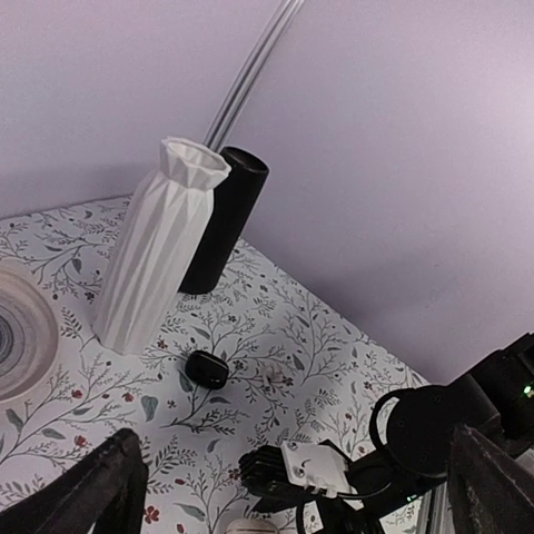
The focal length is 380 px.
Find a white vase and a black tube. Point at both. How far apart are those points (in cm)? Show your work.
White vase: pixel (169, 211), depth ≈ 31.6 cm
Black tube: pixel (236, 195), depth ≈ 47.9 cm
Difference in the image plane ≈ 5.4 cm
Depth difference = 47.9 - 31.6 = 16.3 cm
Distance = √(difference in the image plane² + depth difference²) = √(5.4² + 16.3²) = 17.2 cm
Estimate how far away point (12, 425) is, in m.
0.25
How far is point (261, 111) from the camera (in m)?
0.76
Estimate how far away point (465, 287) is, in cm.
69.2
